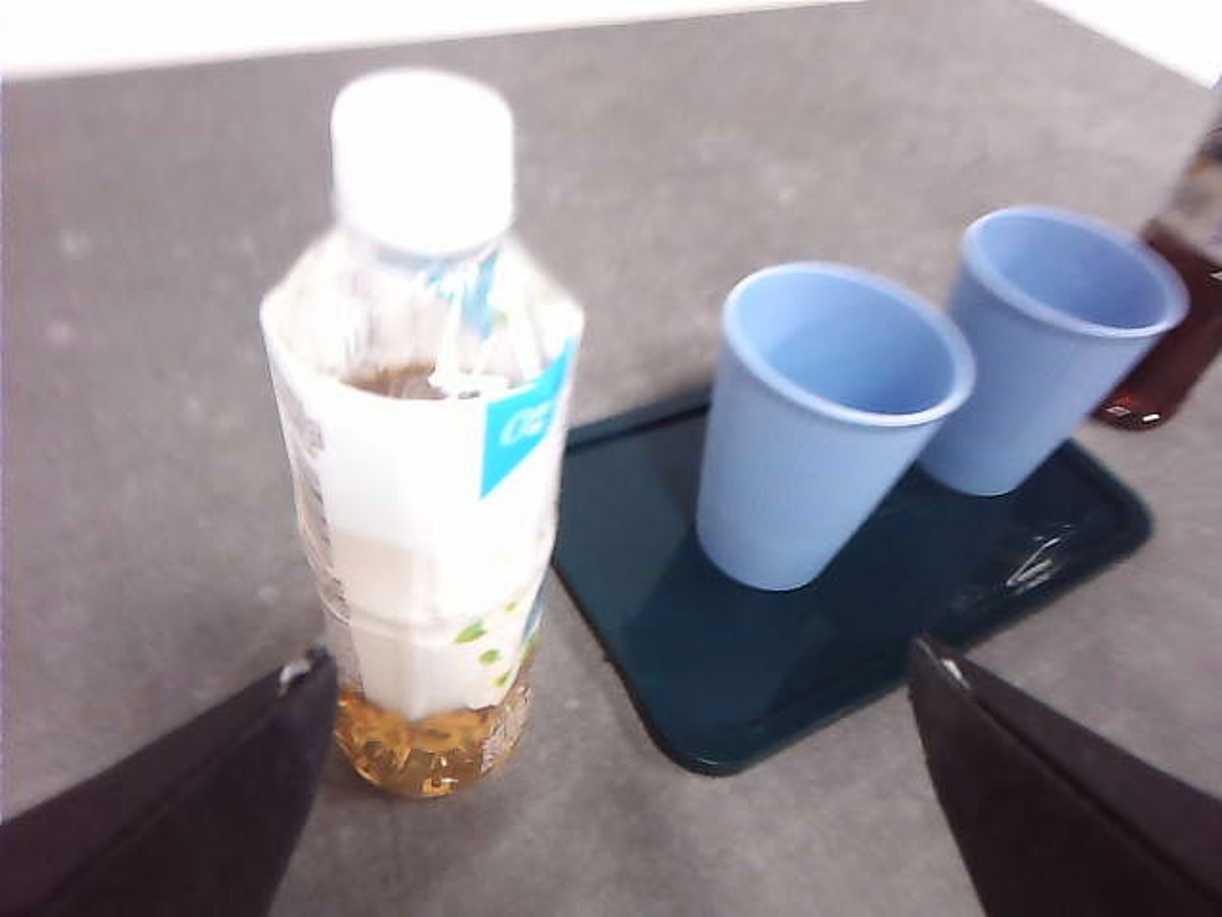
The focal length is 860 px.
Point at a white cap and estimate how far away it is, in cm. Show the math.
Location: (422, 138)
Opposite edges: (333, 162), (512, 162)
Span in the image = 512 - 333 = 179 px
True span ≈ 3.0 cm
Depth = focal length · true span / span in the image = 860 · 3.0 / 179 = 14.4 cm
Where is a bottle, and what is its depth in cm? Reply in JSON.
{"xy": [422, 342], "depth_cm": 15.8}
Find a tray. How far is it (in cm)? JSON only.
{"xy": [736, 669], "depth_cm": 31.9}
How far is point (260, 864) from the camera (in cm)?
10.2
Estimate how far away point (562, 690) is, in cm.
30.9
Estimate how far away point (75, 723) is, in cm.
27.7
